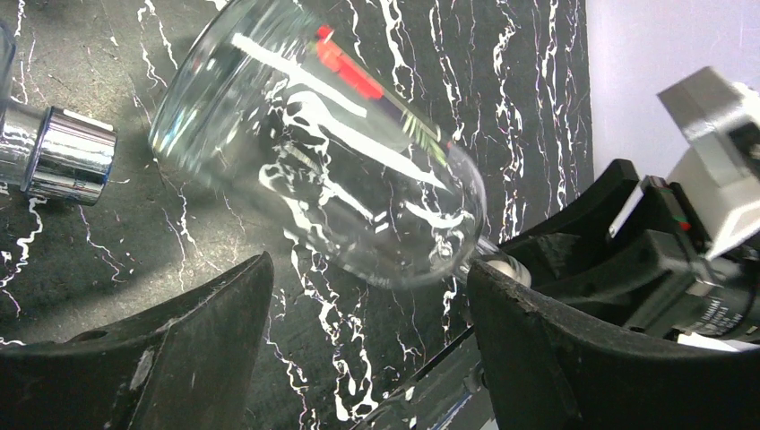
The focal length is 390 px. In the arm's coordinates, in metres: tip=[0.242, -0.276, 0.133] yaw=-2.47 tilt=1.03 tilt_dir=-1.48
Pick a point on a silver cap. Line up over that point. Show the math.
Silver cap: at (70, 166)
Where the gripper would land: (237, 236)
Gap right in the picture ≈ -0.084 m
Gap up in the picture ≈ 0.037 m
Picture right, in the arm's axes = (cos(yaw), sin(yaw)) = (cos(-2.47), sin(-2.47)) = (-0.783, -0.622)
Picture up, in the arm's axes = (-sin(yaw), cos(yaw)) = (0.622, -0.783)
Move = gap right * picture right + gap up * picture up = -0.084 * (-0.783, -0.622) + 0.037 * (0.622, -0.783) = (0.089, 0.023) m
Goal = tip + move = (0.242, -0.276) + (0.089, 0.023) = (0.331, -0.253) m
Length of the move = sqrt(0.089^2 + 0.023^2) = 0.092 m
Lined up before moving (within 0.02 m)? 0.092 >= 0.02, so no
